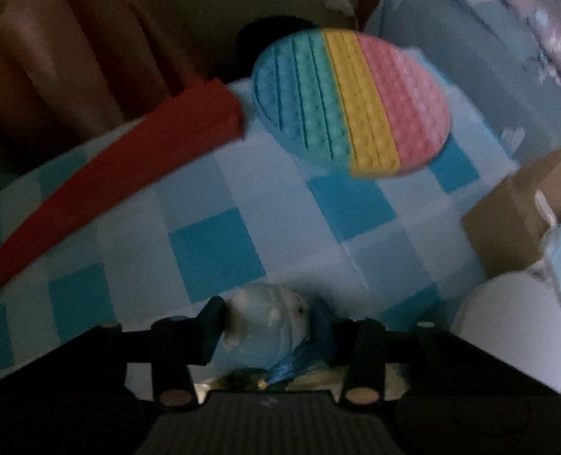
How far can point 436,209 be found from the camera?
23.3cm

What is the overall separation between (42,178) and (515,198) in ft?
1.215

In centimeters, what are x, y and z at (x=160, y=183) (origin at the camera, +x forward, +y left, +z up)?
(23.3, 9.3, 3.4)

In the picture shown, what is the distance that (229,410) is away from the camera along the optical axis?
5.2 centimetres

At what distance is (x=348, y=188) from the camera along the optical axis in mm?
236

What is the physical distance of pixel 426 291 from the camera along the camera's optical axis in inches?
8.10

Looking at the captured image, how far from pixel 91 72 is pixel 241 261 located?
0.256 metres

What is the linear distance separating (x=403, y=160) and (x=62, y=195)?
0.274 m

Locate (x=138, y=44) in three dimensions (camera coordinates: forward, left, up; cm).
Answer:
(35.2, 19.2, 25.2)

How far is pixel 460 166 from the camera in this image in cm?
25.2

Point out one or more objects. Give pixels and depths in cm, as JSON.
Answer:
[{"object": "pale blue soft toy", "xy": [268, 326], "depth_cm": 13.3}, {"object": "red curved foam strip", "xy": [115, 181], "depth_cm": 21.7}]

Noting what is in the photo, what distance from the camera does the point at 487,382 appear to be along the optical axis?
0.180 feet

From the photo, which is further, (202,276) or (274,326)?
(202,276)

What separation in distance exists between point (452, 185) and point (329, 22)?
967 millimetres

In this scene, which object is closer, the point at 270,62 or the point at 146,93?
the point at 270,62

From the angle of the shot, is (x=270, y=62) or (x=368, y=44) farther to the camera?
(x=368, y=44)

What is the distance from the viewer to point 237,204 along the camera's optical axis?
0.746ft

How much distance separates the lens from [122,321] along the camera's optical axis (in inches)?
7.49
